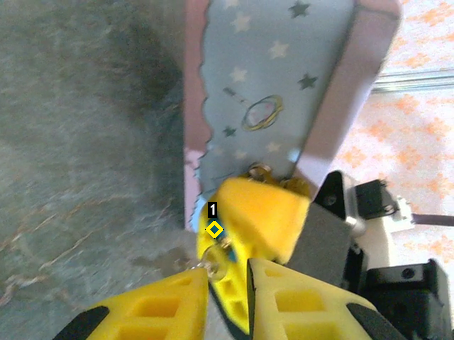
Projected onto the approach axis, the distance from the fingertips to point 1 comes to 0.03 meters.
